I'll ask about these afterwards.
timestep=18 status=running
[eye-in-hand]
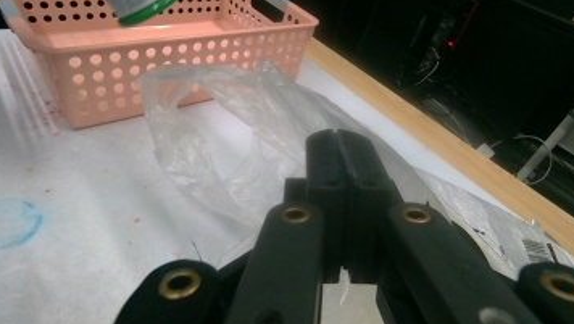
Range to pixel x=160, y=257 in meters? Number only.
0.251
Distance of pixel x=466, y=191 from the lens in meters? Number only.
0.364
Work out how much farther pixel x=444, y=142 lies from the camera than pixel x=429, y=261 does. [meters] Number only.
0.400
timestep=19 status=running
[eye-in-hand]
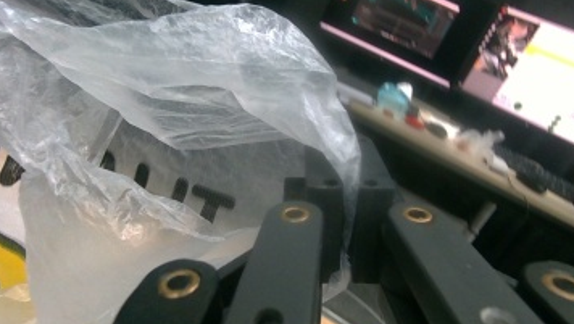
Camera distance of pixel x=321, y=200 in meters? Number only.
0.081
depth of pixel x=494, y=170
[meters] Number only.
1.075
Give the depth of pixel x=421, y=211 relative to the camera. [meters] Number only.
0.073
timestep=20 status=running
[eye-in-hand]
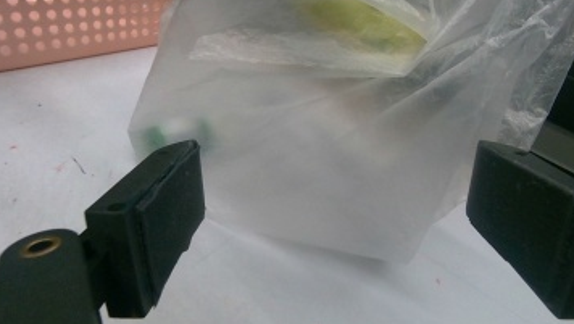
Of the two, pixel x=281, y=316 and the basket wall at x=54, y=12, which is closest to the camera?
pixel x=281, y=316
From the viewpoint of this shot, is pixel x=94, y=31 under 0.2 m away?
no
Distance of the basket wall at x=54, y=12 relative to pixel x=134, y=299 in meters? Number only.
0.395
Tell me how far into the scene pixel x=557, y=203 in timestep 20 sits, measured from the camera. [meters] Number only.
0.068
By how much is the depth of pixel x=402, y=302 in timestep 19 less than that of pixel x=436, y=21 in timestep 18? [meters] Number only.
1.584
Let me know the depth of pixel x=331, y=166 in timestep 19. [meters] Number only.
0.091
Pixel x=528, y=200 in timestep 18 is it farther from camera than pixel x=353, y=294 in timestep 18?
yes
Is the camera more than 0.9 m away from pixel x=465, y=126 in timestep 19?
yes
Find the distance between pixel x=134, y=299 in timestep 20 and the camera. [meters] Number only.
0.070
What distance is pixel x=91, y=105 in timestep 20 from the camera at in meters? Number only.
0.348
